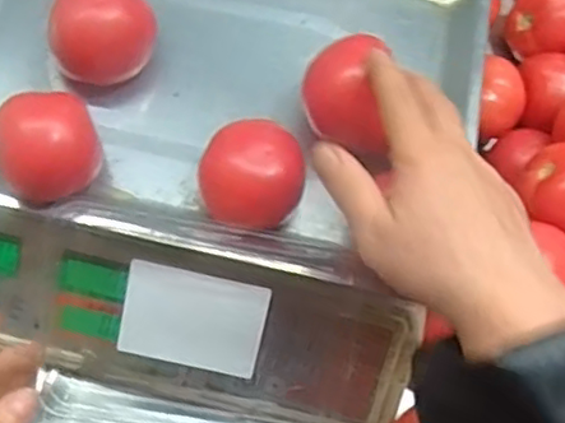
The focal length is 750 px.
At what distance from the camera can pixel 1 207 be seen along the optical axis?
1.407ft

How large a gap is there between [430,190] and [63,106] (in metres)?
0.199

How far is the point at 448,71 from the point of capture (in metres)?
0.475

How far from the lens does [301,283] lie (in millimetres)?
440

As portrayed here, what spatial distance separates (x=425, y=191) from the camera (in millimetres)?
338

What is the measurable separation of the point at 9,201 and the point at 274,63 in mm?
184

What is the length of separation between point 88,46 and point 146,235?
11.3 cm

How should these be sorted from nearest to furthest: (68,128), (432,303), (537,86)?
(432,303) < (68,128) < (537,86)

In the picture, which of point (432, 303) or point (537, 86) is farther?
point (537, 86)

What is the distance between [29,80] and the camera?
460mm

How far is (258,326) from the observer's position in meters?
0.424

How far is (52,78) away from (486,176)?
0.876 feet

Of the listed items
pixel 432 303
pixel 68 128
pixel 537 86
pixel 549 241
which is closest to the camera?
pixel 432 303

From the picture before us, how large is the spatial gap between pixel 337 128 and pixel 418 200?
96 mm

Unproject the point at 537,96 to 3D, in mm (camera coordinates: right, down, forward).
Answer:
(182, -83, 544)

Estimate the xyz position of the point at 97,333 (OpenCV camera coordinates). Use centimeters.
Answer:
(-11.5, 7.6, 46.6)

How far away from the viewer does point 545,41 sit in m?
0.566

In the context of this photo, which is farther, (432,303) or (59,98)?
(59,98)

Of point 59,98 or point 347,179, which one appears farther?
point 59,98

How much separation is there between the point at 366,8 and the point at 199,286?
0.723ft

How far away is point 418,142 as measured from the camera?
35.6 centimetres

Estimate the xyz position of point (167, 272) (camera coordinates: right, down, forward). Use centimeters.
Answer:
(-6.4, 3.4, 41.6)

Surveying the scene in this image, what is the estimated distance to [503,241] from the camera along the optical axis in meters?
0.326
